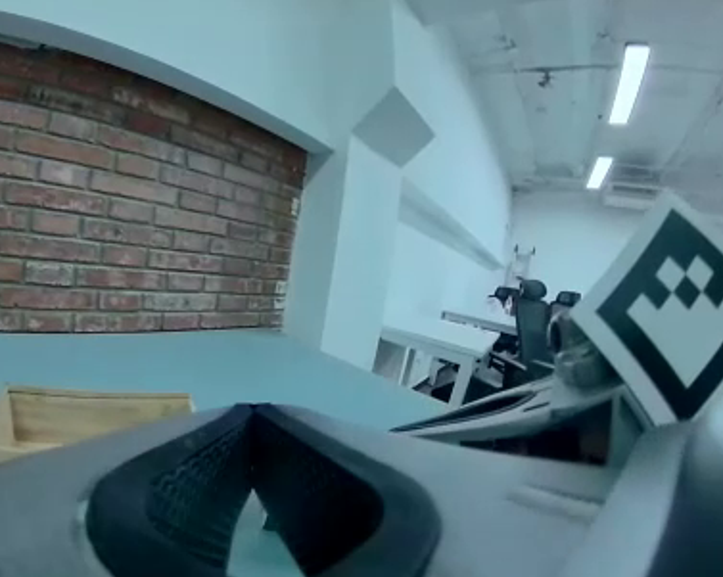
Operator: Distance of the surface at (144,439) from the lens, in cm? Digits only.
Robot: 6.5
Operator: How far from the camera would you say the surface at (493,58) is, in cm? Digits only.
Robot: 240.3
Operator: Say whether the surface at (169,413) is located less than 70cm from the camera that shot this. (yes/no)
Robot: Yes.
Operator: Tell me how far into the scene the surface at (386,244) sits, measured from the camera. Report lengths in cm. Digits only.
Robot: 121.9
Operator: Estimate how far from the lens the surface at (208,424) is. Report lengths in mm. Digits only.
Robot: 85
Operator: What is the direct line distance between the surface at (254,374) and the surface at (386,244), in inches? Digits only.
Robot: 31.5
